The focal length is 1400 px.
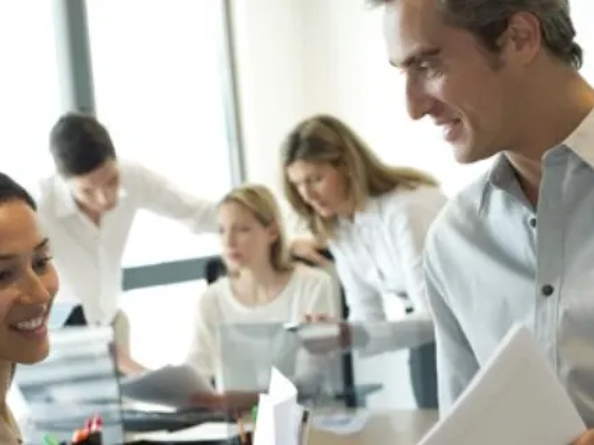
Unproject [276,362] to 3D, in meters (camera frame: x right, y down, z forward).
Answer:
(-0.05, 0.30, 3.03)

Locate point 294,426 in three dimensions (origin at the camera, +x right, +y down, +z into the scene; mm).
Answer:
(-4, 251, 1725)

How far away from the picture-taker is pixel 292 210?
409 cm

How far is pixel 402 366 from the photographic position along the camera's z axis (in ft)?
10.6

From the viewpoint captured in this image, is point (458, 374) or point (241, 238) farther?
point (241, 238)

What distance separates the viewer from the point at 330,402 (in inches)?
119

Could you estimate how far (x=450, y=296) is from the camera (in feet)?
5.39

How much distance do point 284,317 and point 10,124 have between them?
64.3 inches

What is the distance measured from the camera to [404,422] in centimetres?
283

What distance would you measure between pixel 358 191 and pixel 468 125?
2.38 m

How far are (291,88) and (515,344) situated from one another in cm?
500

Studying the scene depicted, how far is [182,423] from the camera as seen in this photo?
3.22 m

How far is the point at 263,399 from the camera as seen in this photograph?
182cm

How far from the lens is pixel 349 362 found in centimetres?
311

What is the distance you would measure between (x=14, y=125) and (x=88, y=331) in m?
2.46

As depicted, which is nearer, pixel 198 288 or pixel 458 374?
pixel 458 374

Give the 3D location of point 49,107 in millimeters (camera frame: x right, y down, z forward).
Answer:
(-962, -446, 5393)

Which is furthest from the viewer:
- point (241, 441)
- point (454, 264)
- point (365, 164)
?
point (365, 164)

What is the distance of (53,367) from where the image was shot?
2.93 m

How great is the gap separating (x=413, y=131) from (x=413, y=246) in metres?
2.14

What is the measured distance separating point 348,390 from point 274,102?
3169mm

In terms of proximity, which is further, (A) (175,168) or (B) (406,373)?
(A) (175,168)

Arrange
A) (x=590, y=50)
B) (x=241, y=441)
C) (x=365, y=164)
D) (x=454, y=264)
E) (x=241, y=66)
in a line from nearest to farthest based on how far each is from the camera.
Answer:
(x=454, y=264), (x=241, y=441), (x=365, y=164), (x=590, y=50), (x=241, y=66)
